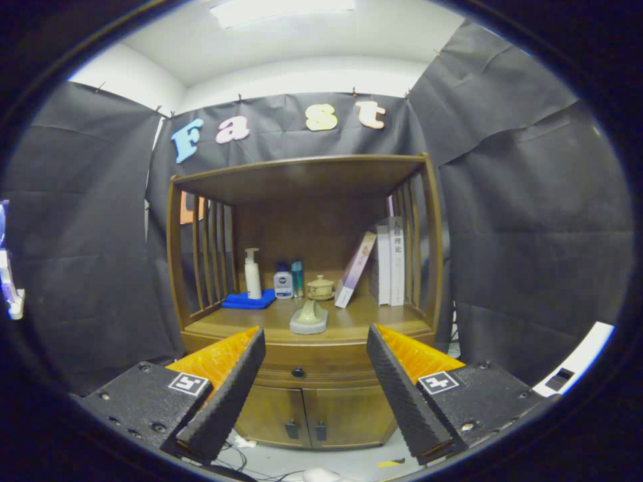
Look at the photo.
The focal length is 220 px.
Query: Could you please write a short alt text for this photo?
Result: A robot gripper faces a wooden cabinet holding books, bottles and other small items, with dark fabric hung behind it.
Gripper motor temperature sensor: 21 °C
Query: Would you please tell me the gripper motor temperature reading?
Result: 21 °C
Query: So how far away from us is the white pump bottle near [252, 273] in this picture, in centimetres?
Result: About 65.2 cm
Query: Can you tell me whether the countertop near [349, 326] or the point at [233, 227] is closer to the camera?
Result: The countertop near [349, 326]
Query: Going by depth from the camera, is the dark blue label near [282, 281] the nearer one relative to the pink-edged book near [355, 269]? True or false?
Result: False
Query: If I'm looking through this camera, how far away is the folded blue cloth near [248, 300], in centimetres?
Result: About 58.8 cm
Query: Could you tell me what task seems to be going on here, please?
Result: The open gripper seems to be getting ready to handle or tidy items on the wooden cabinet.
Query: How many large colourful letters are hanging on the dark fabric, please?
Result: Four letters
